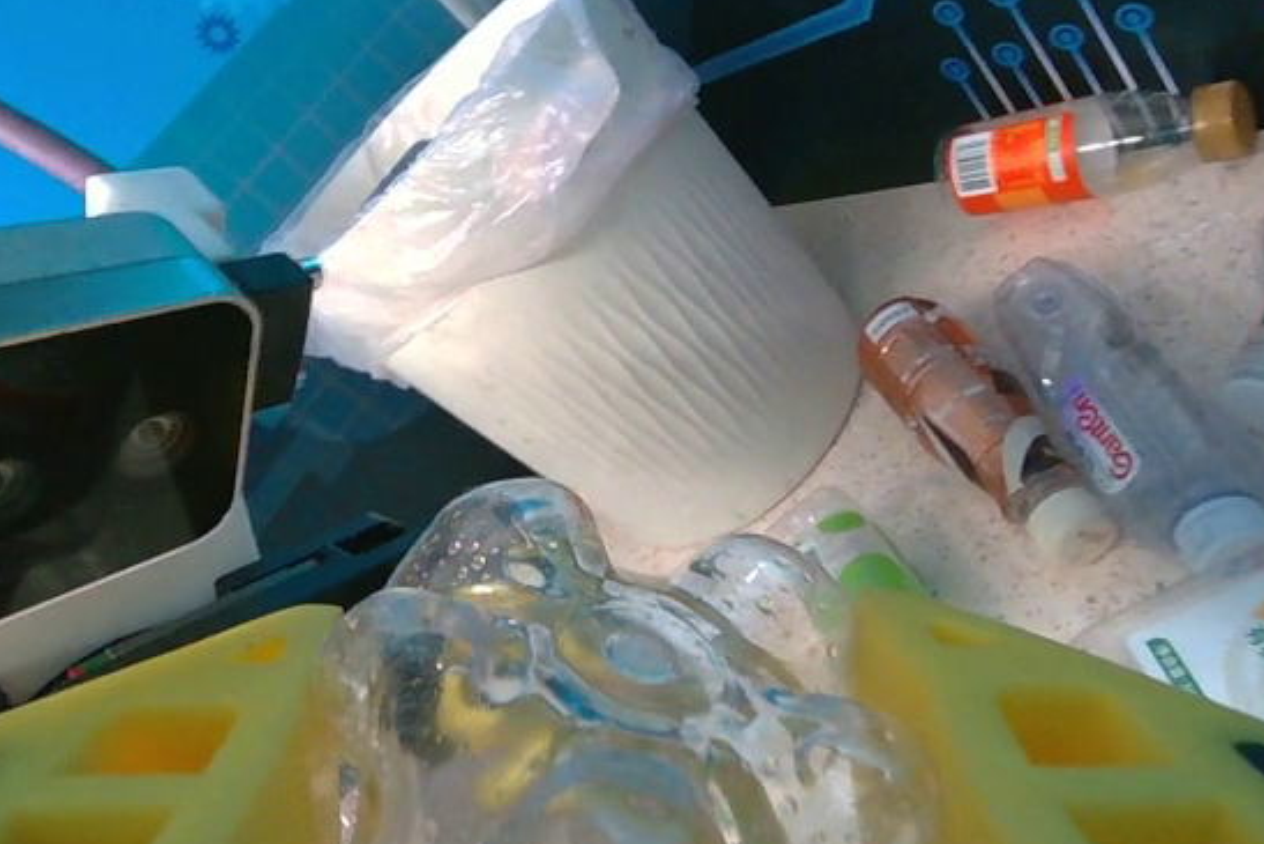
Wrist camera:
width across the white-labelled bottle at (1186, 479): 5.3 centimeters
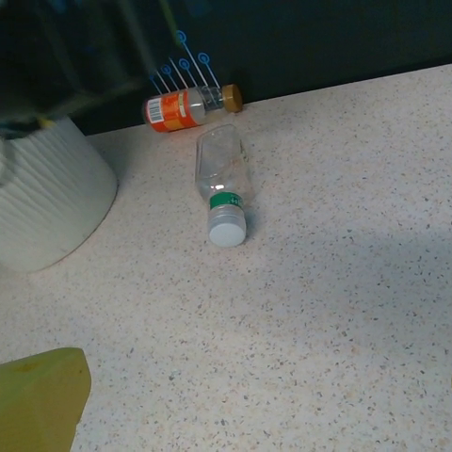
width across the orange-capped bottle at (190, 107): 5.5 centimeters
